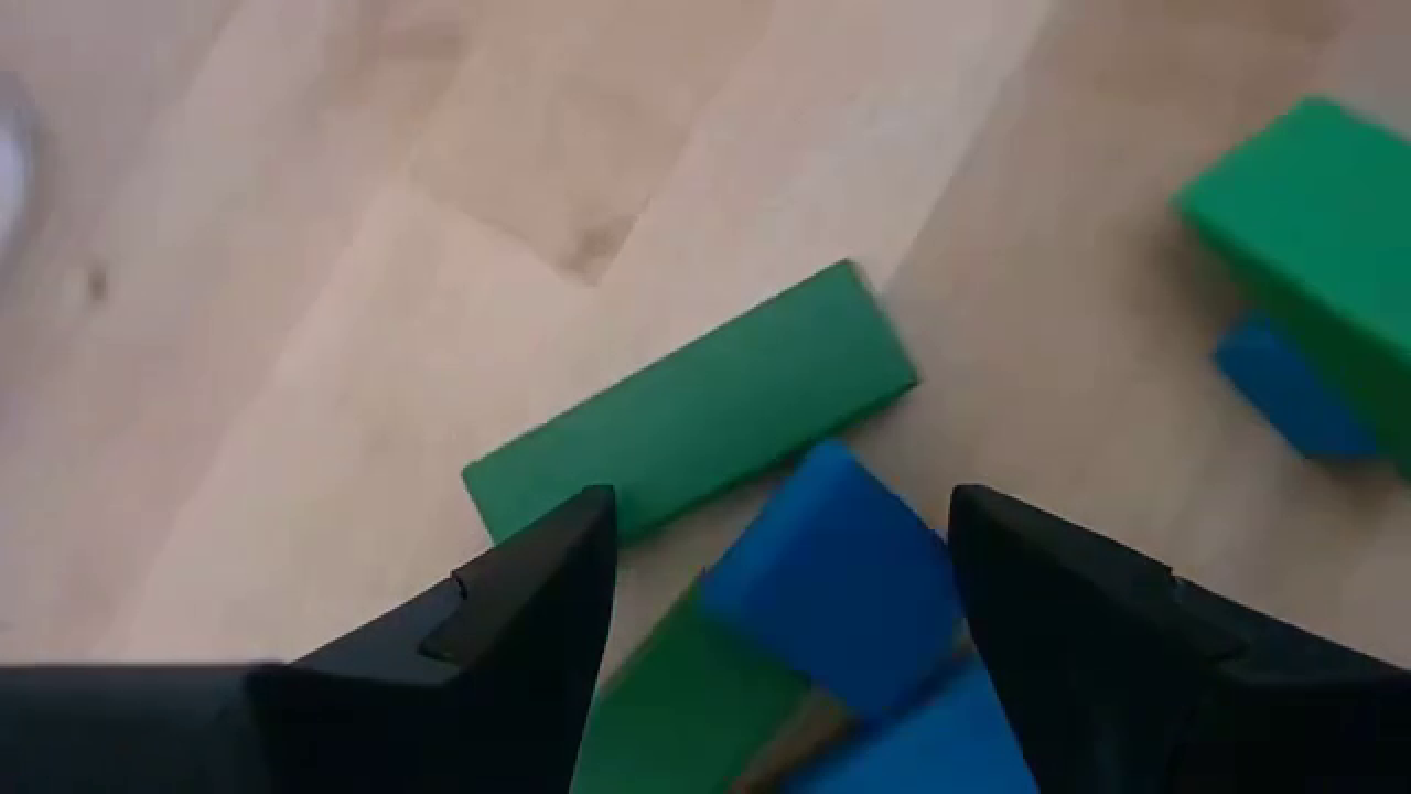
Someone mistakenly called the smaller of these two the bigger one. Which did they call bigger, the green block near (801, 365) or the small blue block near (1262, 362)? the small blue block
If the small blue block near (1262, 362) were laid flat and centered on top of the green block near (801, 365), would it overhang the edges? no
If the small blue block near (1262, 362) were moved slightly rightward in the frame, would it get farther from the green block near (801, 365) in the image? yes
